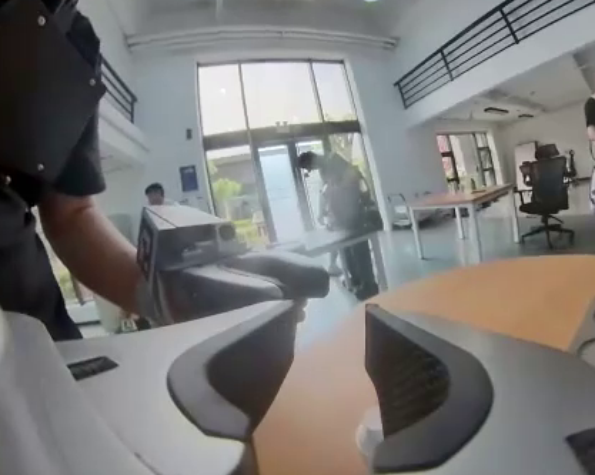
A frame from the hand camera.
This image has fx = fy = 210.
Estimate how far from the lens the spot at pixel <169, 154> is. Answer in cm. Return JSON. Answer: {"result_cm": 418.7}
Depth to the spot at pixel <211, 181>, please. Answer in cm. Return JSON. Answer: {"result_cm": 472.0}
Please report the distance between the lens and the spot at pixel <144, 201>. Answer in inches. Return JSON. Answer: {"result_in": 165.0}
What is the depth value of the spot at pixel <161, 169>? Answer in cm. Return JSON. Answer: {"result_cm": 419.1}
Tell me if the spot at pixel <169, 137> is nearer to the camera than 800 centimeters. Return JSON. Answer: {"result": true}
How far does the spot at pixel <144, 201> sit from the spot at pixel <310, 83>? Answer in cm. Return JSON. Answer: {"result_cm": 500.4}
